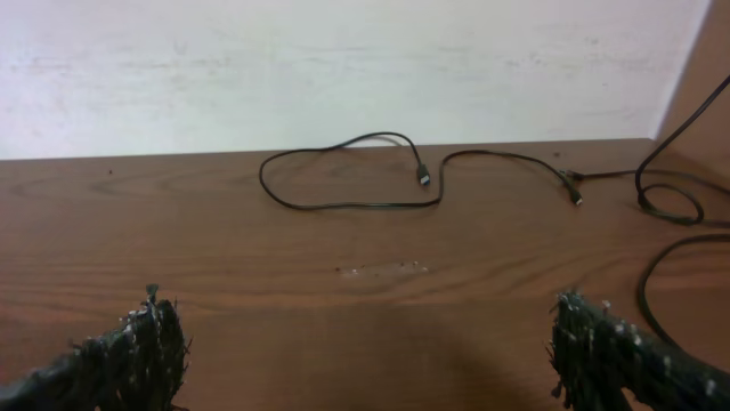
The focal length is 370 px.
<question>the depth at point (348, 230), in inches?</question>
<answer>Its depth is about 16.3 in.</answer>
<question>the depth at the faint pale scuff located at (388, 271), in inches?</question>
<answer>Its depth is about 14.0 in.</answer>
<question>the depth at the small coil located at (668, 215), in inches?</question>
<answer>Its depth is about 17.5 in.</answer>
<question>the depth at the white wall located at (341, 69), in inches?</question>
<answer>Its depth is about 21.5 in.</answer>
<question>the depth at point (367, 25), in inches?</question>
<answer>Its depth is about 20.5 in.</answer>
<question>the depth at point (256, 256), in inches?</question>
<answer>Its depth is about 15.0 in.</answer>
